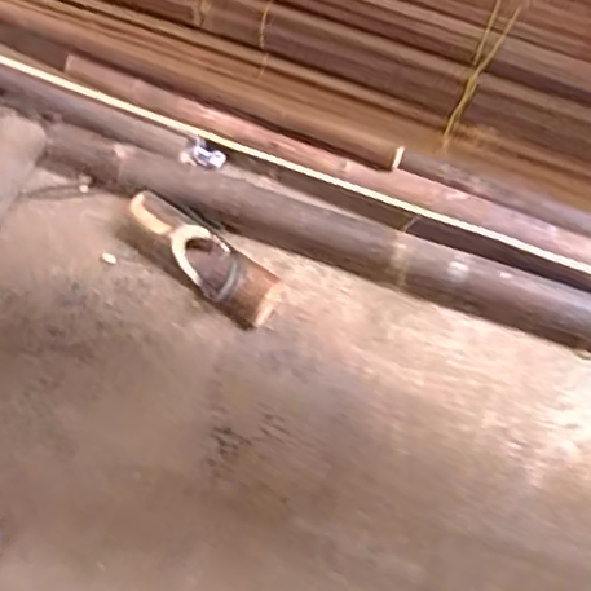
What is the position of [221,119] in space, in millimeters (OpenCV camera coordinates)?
(-125, -297, 1324)

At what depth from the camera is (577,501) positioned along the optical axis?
1.17m

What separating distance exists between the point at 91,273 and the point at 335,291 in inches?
15.66

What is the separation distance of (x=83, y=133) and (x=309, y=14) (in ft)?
2.42

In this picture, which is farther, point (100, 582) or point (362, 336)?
point (362, 336)

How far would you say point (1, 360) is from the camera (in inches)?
47.38

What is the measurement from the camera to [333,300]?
4.223ft

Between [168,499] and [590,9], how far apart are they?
2.768 feet

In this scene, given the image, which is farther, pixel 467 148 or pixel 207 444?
pixel 207 444

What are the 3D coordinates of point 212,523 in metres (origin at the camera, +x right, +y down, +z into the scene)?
(-0.117, 0.318, 1.135)

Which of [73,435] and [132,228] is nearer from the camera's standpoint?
[73,435]

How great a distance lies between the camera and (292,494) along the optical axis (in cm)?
115.4

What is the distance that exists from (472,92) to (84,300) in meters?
0.79

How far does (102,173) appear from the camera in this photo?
4.386 feet

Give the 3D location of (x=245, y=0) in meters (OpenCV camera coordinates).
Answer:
(-0.044, -0.259, 0.686)

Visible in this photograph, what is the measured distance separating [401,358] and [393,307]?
0.09 meters

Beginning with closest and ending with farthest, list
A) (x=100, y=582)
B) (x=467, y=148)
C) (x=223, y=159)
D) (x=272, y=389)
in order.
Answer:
(x=467, y=148) → (x=100, y=582) → (x=272, y=389) → (x=223, y=159)

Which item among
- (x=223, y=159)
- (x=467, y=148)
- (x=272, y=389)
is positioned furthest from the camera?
(x=223, y=159)

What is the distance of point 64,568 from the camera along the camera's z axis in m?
1.08

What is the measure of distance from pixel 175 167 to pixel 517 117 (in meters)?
0.73

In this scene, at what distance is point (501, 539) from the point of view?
3.684 ft

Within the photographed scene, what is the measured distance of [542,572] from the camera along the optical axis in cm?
109.8

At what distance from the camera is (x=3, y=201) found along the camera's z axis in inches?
52.24
